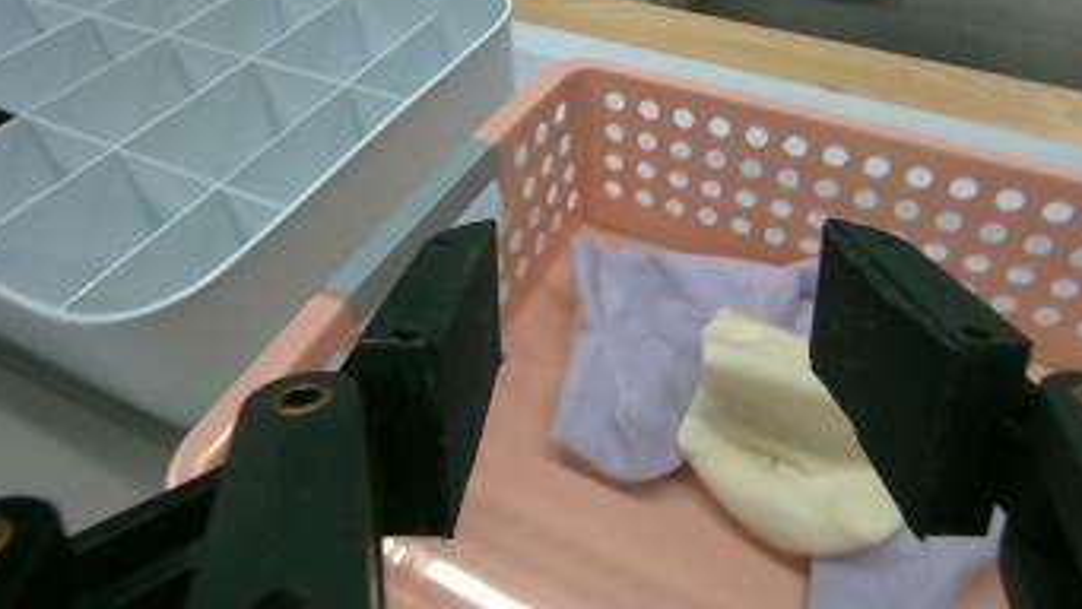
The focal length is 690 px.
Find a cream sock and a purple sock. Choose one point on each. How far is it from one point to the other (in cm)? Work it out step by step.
Cream sock: pixel (788, 432), depth: about 22.8 cm
Purple sock: pixel (629, 337), depth: about 25.7 cm
Offset in the image plane: about 5.8 cm
Depth offset = 25.7 - 22.8 = 2.9 cm
Distance = sqrt(offset in the image plane^2 + depth offset^2) = sqrt(5.8^2 + 2.9^2) = 6.5 cm
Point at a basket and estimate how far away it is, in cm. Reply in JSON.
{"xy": [883, 134], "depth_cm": 24.3}
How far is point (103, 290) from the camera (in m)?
0.24
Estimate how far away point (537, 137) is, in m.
0.27
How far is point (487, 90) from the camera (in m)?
0.32
